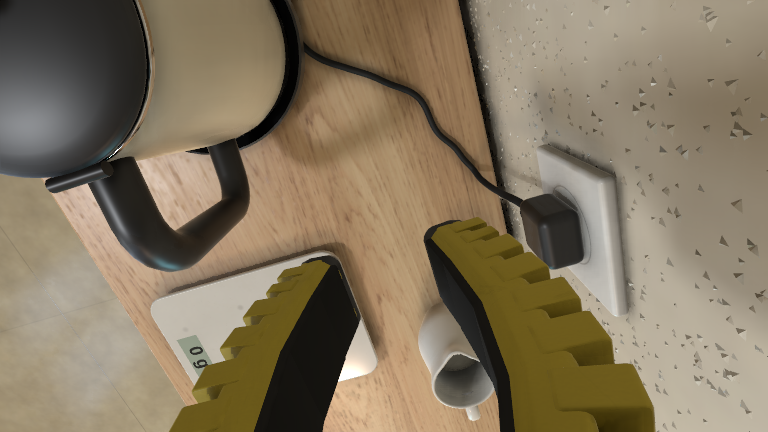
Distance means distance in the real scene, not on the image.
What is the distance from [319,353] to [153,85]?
0.462 ft

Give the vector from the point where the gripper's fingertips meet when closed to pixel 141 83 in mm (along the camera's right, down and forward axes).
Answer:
(-104, -78, 29)

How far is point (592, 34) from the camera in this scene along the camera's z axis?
0.584 feet

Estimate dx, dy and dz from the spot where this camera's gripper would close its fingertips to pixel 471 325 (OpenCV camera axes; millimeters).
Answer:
(20, 6, -35)

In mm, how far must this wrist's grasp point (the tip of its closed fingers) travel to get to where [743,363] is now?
130

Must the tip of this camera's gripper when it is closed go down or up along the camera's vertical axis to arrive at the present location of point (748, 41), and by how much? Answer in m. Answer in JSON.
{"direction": "up", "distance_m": 0.069}

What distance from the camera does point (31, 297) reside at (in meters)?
1.357

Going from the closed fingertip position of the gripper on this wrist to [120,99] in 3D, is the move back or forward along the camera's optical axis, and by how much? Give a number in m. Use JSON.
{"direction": "forward", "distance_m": 0.028}

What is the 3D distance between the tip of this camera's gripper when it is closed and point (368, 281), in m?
0.317

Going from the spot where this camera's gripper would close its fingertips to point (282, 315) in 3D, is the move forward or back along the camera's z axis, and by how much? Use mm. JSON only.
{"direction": "back", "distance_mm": 28}

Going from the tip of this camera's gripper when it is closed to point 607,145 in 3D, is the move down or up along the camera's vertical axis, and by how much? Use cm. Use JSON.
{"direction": "up", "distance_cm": 5.7}

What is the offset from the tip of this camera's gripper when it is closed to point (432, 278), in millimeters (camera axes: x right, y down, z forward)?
(52, 48, 313)

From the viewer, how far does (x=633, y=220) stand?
0.621 feet

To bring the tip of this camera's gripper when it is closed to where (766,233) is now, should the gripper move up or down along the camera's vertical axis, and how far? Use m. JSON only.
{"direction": "up", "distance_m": 0.018}

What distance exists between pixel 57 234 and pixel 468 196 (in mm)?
1425

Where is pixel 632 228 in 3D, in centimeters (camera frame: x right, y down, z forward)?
(12.0, 0.6, 19.2)

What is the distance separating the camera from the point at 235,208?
30.6 centimetres

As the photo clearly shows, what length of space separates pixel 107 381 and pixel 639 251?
6.038 ft

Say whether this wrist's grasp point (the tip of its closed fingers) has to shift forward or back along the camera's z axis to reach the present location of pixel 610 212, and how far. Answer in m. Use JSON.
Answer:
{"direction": "forward", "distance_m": 0.059}

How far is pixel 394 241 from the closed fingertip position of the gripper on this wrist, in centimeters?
29.5
